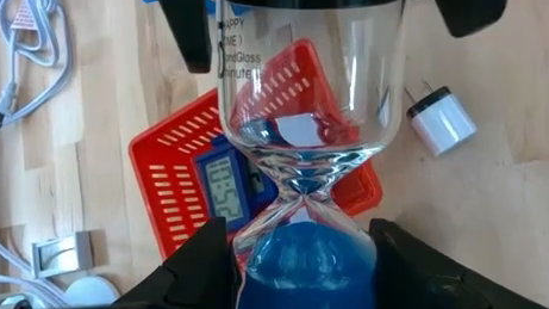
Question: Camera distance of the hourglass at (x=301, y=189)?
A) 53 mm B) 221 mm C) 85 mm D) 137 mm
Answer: C

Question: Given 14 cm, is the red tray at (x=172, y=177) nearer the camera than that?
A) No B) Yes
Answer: A

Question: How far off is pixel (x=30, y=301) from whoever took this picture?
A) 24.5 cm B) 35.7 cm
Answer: B

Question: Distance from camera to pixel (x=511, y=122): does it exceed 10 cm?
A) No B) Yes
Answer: B

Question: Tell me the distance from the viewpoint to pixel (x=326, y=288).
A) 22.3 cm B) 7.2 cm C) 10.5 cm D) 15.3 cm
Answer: B

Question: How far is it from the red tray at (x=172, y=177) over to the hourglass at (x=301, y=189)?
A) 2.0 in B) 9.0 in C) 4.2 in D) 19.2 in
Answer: B

